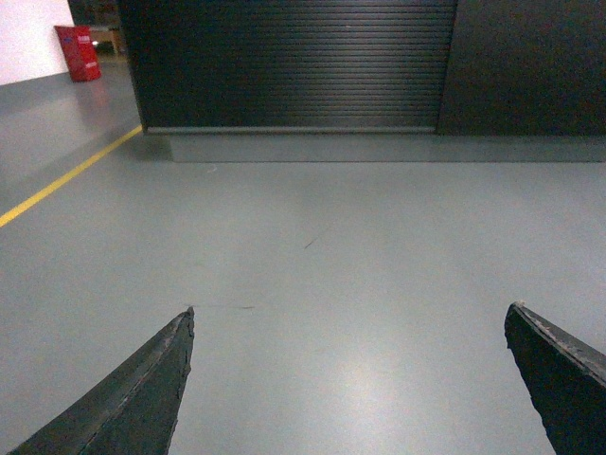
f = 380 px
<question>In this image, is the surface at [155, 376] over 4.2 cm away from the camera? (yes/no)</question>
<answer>yes</answer>
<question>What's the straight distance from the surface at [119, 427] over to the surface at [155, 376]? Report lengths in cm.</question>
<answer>1.2 cm</answer>
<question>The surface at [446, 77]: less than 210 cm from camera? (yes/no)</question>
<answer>yes</answer>
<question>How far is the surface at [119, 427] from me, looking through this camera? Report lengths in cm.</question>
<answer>6.7 cm</answer>
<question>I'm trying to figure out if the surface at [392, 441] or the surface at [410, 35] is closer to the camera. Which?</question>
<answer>the surface at [392, 441]</answer>
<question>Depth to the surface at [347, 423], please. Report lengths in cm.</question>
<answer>69.7 cm</answer>
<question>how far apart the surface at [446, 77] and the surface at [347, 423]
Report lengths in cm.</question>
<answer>142.2 cm</answer>
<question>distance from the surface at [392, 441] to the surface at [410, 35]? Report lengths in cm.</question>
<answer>146.5 cm</answer>
